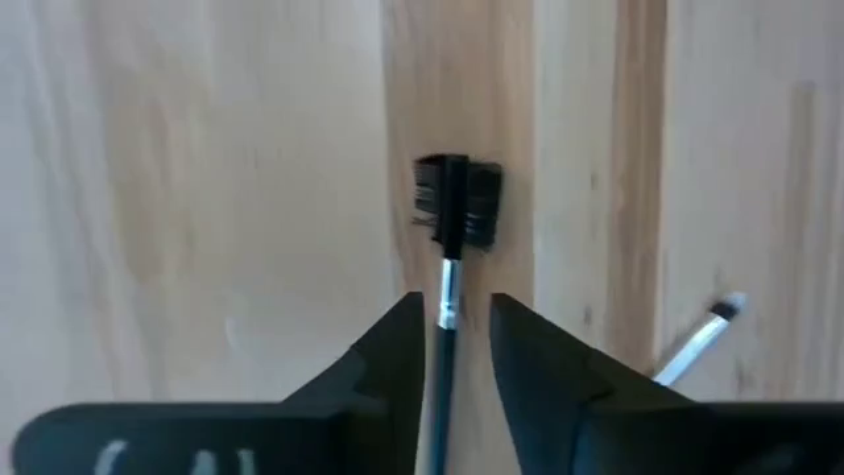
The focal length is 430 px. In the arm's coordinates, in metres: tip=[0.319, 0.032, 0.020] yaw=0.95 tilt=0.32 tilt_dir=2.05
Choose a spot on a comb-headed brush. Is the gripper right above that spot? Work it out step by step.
Comb-headed brush: pixel (450, 251)
Spot straight below the gripper: (451, 303)
Error right in the image ≈ -0.001 m
Error up in the image ≈ 0.015 m
Image right, in the arm's axes = (cos(yaw), sin(yaw)) = (cos(0.95), sin(0.95)) = (0.582, 0.813)
Image up, in the arm's axes = (-sin(yaw), cos(yaw)) = (-0.813, 0.582)
Move = error right × image right + error up × image up = -0.001 × (0.582, 0.813) + 0.015 × (-0.813, 0.582) = (-0.013, 0.008) m
Target = tip + move = (0.319, 0.032) + (-0.013, 0.008) = (0.306, 0.040) m
Distance to move = √((-0.013)² + 0.008²) = 0.015 m
Lined up (within 0.02 m)? 0.015 < 0.02, so yes
